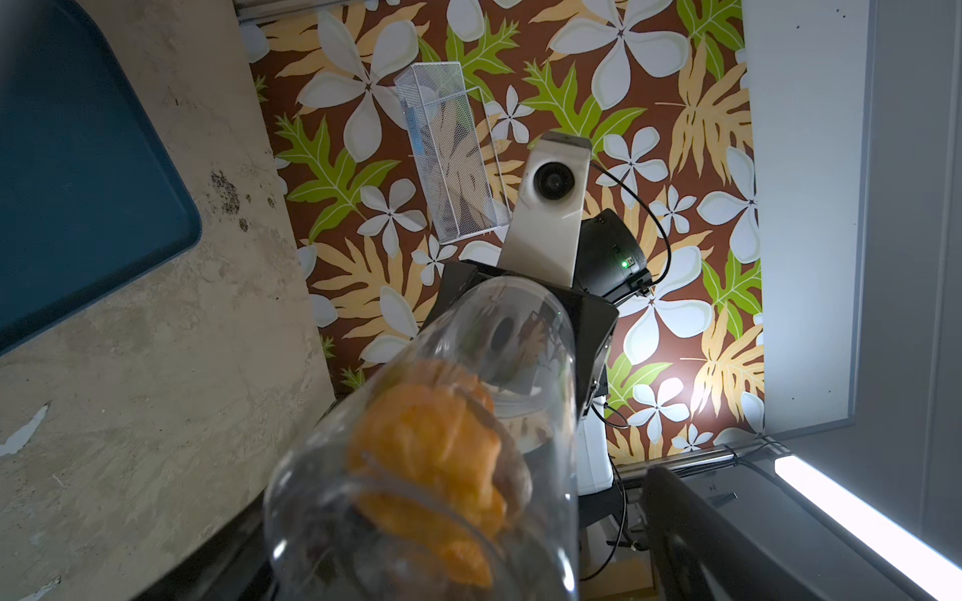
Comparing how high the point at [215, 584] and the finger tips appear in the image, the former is lower.
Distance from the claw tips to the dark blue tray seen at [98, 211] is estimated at 41.1 cm.
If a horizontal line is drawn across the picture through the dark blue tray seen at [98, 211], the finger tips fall below it.
